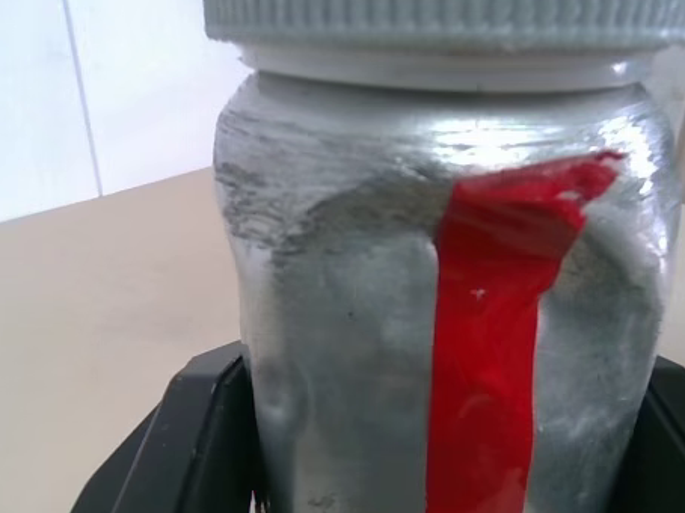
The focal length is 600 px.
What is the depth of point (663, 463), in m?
0.068
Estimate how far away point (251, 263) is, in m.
0.064
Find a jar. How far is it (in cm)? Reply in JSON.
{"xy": [373, 412], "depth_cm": 6.4}
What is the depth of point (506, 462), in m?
0.064
